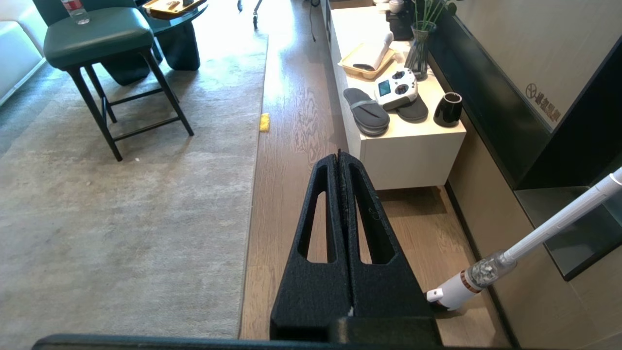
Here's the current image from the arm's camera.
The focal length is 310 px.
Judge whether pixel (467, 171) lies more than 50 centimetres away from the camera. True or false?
True.

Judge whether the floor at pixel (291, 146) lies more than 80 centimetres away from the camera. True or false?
True.

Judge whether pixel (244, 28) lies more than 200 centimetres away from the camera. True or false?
True.

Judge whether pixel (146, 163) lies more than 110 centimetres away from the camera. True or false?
True.

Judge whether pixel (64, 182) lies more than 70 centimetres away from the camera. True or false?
True.

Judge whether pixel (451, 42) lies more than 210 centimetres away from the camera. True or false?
False.

